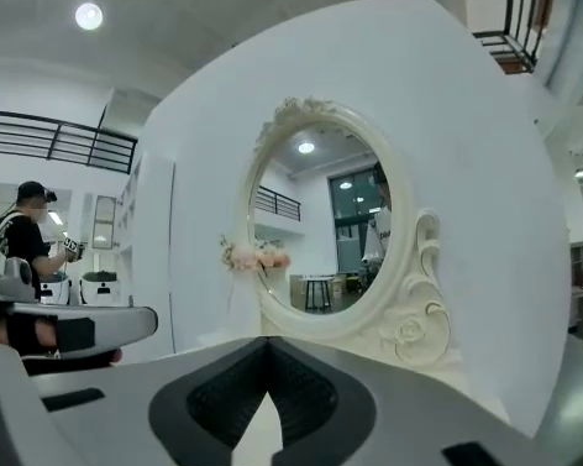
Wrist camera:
<question>Range to the point at (231,79)?</question>
<answer>84.9 cm</answer>
<question>Range to the point at (148,95)?</question>
<answer>309.4 cm</answer>
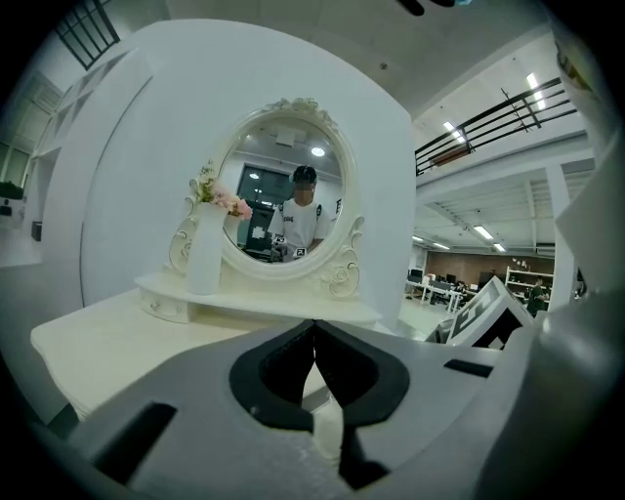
<question>Range to the point at (208,297)?</question>
<answer>32.3 cm</answer>
<question>Range to the point at (402,221)?</question>
<answer>61.7 cm</answer>
